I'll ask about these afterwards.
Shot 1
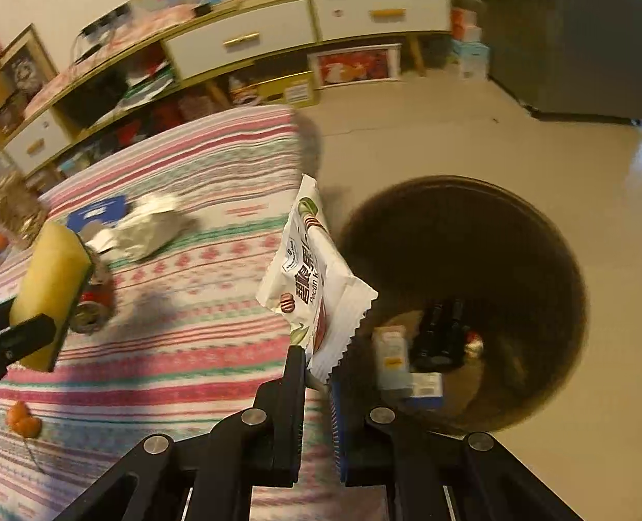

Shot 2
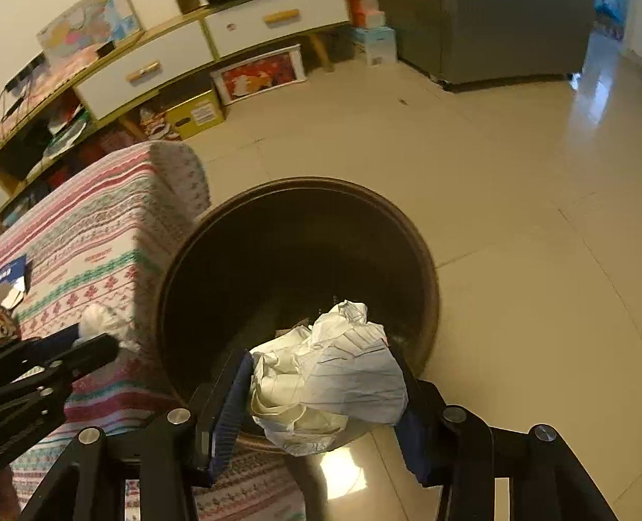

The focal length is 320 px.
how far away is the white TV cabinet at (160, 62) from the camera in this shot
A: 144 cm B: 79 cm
B
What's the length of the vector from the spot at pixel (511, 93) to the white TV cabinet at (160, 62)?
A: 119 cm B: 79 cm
A
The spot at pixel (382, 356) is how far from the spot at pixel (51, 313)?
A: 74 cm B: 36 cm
B
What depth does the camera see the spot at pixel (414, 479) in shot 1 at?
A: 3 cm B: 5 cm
B
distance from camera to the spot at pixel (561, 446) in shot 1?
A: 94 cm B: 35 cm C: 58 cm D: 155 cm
B
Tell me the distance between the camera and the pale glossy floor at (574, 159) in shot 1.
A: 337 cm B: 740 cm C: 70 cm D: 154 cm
C
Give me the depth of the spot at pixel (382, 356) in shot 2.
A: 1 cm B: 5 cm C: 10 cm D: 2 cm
C
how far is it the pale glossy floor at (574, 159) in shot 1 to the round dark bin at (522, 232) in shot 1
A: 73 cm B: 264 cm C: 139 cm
A
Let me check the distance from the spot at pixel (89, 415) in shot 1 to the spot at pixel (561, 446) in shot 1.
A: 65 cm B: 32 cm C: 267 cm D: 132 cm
A
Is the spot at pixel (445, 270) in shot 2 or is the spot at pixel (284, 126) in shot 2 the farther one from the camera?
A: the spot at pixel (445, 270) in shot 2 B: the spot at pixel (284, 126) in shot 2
B
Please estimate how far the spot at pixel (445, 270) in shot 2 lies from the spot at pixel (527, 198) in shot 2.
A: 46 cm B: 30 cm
B
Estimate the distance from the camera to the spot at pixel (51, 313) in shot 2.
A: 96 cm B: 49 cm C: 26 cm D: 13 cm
C
